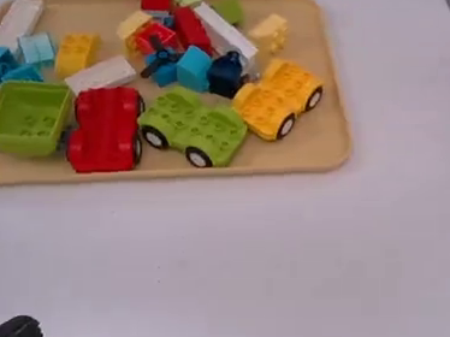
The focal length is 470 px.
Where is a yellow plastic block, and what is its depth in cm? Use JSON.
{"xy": [76, 54], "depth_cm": 49.5}
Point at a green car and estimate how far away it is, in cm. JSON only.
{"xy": [177, 120], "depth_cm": 44.6}
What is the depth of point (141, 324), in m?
0.36
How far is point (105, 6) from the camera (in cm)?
57.2
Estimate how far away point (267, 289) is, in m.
0.39
